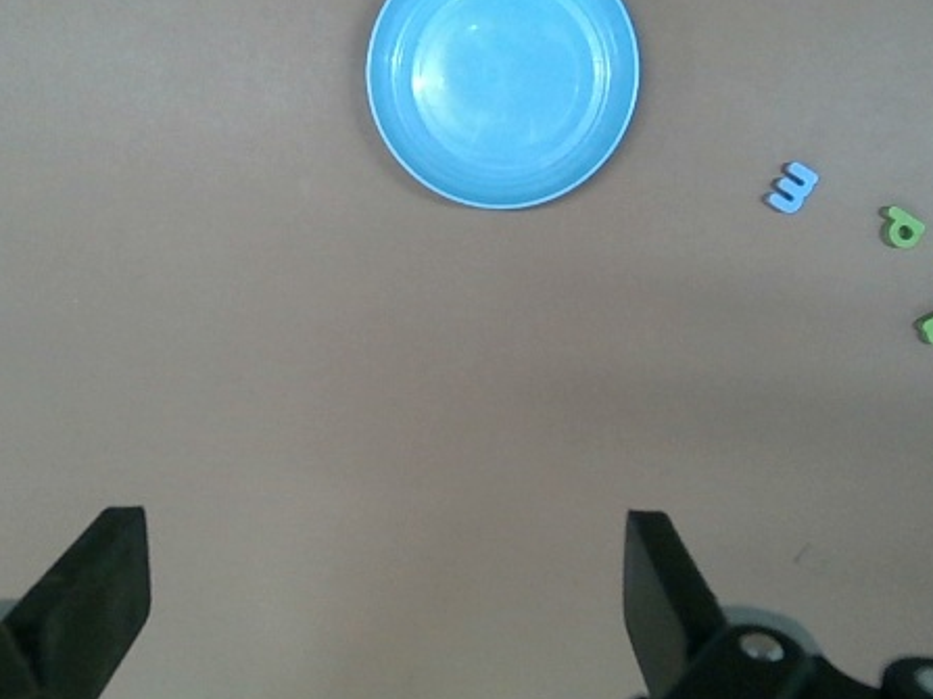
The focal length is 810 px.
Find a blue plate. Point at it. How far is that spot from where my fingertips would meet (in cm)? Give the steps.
Where the fingertips would meet: pixel (385, 556), depth ~ 16.4 cm
Blue plate: pixel (501, 74), depth ~ 60.9 cm
Forward = object depth - fingertip depth = 60.9 - 16.4 = 44.5 cm
Right of the fingertips ~ 5.9 cm
Down from the fingertips ~ -19.5 cm
Distance = sqrt(forward**2 + right**2 + down**2) = sqrt(44.5**2 + 5.9**2 + (-19.5)**2) = 48.9 cm
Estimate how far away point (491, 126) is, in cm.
61.4
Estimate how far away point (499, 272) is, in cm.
63.3
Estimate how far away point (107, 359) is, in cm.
64.7
